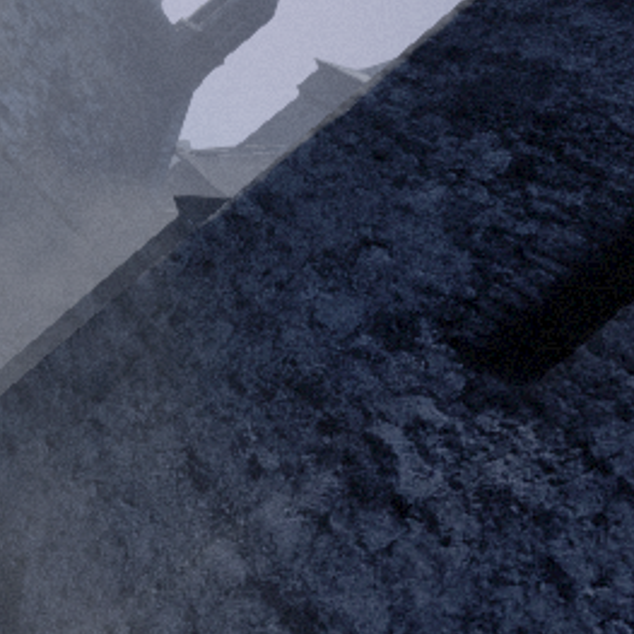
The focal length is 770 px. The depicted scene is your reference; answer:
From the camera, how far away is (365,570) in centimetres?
210

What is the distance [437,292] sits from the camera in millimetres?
2647

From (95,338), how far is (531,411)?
2.01 m

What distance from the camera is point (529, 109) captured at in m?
3.03

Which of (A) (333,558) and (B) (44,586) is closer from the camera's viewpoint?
(A) (333,558)

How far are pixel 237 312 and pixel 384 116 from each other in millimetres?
1098

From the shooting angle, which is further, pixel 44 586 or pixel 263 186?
pixel 263 186

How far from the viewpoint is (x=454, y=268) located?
2.68 metres

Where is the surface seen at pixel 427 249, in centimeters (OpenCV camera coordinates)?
(39, -23, 280)

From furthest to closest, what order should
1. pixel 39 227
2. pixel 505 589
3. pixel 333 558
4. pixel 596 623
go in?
pixel 39 227 → pixel 333 558 → pixel 505 589 → pixel 596 623

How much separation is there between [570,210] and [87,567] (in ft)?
6.64

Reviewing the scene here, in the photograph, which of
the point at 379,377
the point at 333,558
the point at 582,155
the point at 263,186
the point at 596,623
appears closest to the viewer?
the point at 596,623

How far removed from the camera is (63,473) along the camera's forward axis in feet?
9.63

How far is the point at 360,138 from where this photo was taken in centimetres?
342

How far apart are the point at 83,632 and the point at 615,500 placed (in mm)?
1687

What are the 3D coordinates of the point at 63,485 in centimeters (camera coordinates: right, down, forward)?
(-98, 65, 289)

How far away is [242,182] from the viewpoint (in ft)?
103

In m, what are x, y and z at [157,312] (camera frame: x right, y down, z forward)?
(-0.69, -0.01, 3.31)

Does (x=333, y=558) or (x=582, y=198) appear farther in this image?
(x=582, y=198)

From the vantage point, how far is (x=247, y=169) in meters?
32.6

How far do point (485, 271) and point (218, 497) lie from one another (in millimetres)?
1167

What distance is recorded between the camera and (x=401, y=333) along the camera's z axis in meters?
2.60

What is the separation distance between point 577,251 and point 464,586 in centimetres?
114
